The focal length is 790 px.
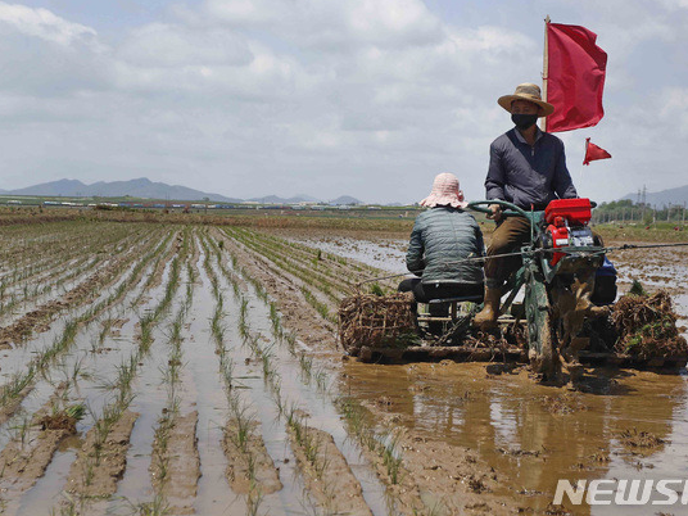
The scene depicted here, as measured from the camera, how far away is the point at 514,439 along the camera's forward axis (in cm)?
457

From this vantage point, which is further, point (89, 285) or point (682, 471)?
point (89, 285)

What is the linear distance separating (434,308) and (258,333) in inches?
75.0

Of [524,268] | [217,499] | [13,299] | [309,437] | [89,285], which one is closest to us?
[217,499]

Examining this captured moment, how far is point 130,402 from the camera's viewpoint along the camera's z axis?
16.7 ft

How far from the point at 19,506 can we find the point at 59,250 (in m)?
17.5

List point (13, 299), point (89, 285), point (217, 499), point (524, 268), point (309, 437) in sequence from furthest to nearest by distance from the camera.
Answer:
point (89, 285), point (13, 299), point (524, 268), point (309, 437), point (217, 499)

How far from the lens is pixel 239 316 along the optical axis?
9.49 meters

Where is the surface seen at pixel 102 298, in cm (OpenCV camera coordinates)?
(-329, 55, 1072)

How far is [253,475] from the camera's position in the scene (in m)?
3.81

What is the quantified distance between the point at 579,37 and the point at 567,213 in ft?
11.9

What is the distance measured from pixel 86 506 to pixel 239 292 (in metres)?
8.73

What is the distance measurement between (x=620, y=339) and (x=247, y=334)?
11.7ft

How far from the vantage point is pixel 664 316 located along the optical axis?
660 cm

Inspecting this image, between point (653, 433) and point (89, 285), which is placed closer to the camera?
point (653, 433)

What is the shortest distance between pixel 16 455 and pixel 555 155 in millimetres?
4605

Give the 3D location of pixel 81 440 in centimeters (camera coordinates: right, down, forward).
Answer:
(-143, 100, 430)

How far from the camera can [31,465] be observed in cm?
387

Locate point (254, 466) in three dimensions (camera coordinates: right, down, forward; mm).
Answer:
(-448, 1046, 3969)

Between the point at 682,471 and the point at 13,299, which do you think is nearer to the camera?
the point at 682,471

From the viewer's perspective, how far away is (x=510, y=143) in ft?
21.4

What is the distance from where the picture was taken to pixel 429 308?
7629mm

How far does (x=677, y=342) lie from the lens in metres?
6.62
